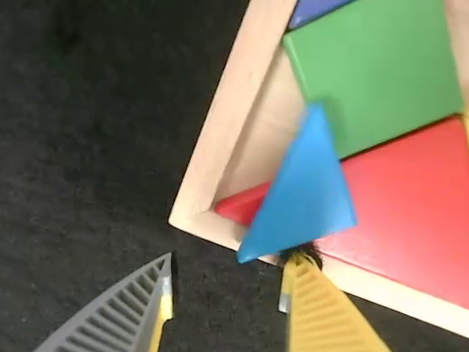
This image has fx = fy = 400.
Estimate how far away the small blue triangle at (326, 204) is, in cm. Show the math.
Real size: about 2.3 cm
Edges: (274, 179), (356, 219)
Size in the image = sqrt((356 - 274)^2 + (219 - 179)^2) = 91 px
Distance from the camera = focal length * real size / size in the image = 400 * 2.3 / 91 = 10.1 cm
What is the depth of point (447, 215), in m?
0.111
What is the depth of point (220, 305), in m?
0.131
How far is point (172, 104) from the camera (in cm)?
10.8
